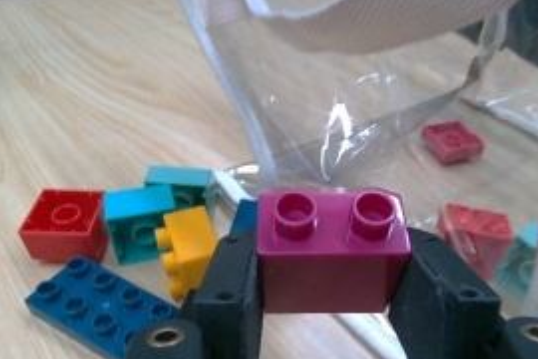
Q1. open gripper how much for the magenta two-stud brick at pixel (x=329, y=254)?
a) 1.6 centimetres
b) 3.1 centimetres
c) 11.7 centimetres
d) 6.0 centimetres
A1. b

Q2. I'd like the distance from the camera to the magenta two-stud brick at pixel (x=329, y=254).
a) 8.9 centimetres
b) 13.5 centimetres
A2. a

